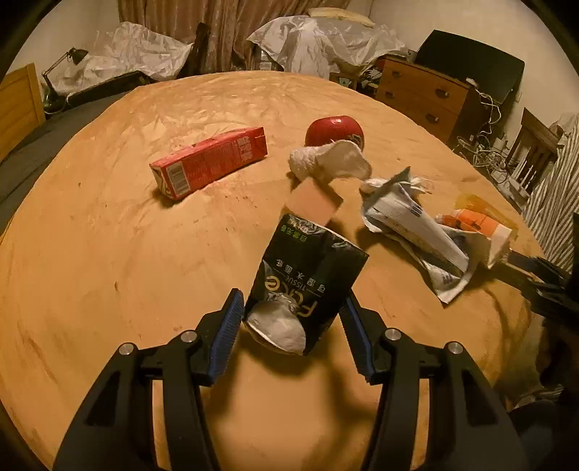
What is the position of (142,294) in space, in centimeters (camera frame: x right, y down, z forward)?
(-11.0, 4.1, 13.2)

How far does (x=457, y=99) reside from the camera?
78.9 cm

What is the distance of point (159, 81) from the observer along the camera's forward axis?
1.102 meters

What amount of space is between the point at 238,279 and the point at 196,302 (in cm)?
3.5

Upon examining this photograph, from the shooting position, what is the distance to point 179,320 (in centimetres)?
12.7

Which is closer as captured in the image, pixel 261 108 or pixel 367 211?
pixel 367 211

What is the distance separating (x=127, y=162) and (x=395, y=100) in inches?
66.20

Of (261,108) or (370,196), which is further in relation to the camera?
(261,108)

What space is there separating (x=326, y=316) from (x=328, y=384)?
0.177ft

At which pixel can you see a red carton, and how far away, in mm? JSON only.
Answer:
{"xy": [210, 163], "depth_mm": 211}

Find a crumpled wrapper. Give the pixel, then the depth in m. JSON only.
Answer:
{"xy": [413, 225], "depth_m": 0.174}

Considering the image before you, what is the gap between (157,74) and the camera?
3.499 feet

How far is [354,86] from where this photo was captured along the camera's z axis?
159.3 cm

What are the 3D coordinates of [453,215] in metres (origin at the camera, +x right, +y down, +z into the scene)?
(0.169, -0.025, 0.186)

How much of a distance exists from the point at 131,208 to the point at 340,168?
8.28 inches

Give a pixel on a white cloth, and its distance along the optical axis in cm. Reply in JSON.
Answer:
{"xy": [329, 159], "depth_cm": 17.1}

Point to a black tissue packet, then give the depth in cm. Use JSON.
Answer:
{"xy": [308, 268], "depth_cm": 10.1}

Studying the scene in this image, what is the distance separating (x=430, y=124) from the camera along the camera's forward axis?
3.413 feet

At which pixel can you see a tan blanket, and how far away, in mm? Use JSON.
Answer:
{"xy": [108, 261], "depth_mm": 143}

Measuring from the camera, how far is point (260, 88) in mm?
622

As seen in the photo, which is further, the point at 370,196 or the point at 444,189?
the point at 444,189

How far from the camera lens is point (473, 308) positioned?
16.0 centimetres
